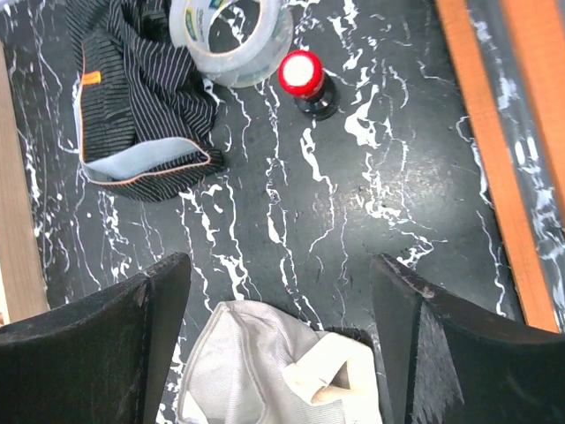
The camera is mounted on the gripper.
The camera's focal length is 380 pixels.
I want to know how far the point at 73,352 is from the camera. A rough figure will do. Approximately 7 cm.
Which is nearer to the camera, would you say: the point at 469,276 or the point at 247,130? The point at 469,276.
When you look at this photo, can you tell me which of the two, the point at 372,229 or the point at 158,209, is positioned farther away from the camera that took it? The point at 158,209.
Is the point at 329,369 in excess of 64 cm from the lens? (yes/no) No.
